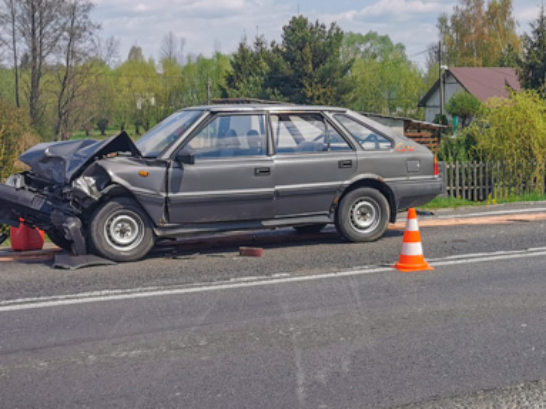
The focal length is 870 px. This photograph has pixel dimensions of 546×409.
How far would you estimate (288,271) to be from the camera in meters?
8.98

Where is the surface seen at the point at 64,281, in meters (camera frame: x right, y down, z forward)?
(-1.99, 0.74, 8.79)

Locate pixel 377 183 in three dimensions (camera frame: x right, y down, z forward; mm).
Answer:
(1329, -273, 11036)

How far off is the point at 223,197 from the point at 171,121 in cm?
129

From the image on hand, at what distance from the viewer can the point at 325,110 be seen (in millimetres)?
11143

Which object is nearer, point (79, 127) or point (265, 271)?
point (265, 271)

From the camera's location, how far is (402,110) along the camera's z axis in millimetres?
73503

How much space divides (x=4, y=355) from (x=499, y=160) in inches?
580

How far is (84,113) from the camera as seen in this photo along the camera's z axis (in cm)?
6364

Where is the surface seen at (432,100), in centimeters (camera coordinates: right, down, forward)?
(1378, -900, 7400)

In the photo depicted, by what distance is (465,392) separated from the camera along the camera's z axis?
5033mm

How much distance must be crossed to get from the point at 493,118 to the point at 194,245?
34.5 ft

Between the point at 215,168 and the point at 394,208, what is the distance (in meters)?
2.50

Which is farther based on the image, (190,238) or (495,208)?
(495,208)

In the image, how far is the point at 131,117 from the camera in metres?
71.9

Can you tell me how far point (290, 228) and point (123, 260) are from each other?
3.08 meters

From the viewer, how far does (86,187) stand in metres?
9.52

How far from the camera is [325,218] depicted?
35.9 ft

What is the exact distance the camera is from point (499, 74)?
6764cm

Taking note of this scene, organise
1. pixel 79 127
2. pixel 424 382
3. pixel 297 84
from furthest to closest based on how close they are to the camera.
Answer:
1. pixel 79 127
2. pixel 297 84
3. pixel 424 382

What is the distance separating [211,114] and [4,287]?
10.2ft

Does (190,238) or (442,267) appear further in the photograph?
(190,238)

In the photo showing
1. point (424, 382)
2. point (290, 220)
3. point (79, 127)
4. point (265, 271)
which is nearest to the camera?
point (424, 382)
